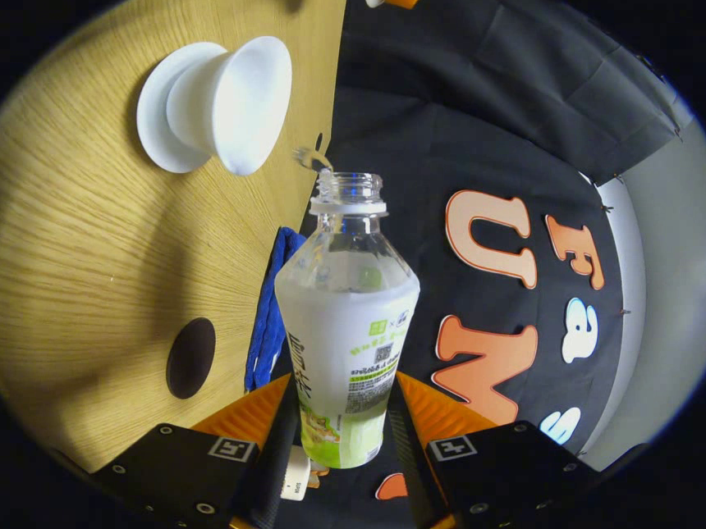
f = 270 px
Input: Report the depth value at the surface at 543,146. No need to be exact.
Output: 69 centimeters
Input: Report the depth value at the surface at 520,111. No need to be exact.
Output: 66 centimeters
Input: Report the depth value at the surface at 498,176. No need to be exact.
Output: 64 centimeters
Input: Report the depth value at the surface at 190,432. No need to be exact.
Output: 6 centimeters
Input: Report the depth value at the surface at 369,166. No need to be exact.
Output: 66 centimeters
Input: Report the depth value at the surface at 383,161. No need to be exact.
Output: 66 centimeters
